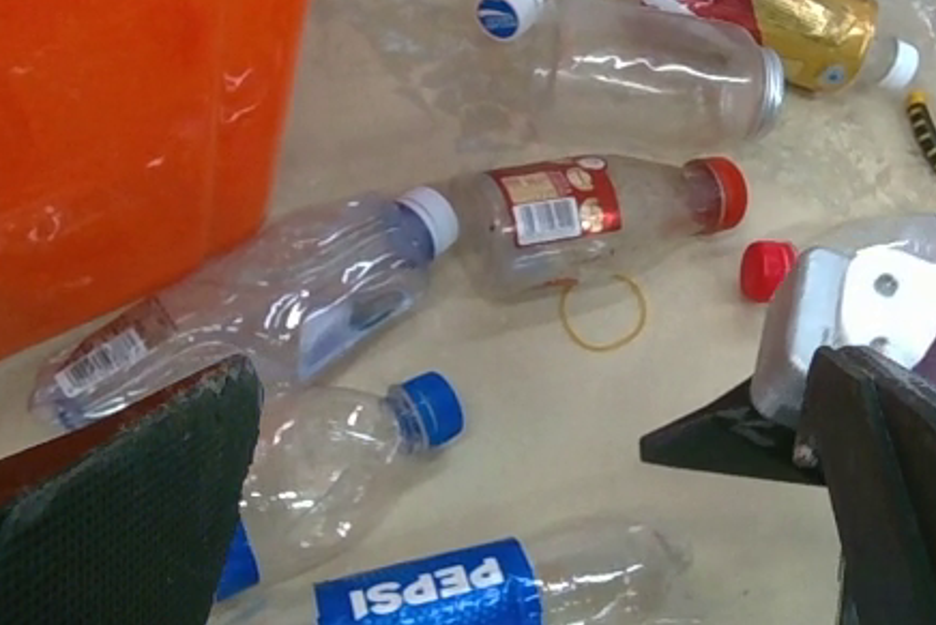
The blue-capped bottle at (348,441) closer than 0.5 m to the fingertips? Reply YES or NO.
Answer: YES.
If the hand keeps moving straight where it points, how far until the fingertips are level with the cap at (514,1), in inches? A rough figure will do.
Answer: Approx. 13 in.
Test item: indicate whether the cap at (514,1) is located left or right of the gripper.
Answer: Left.
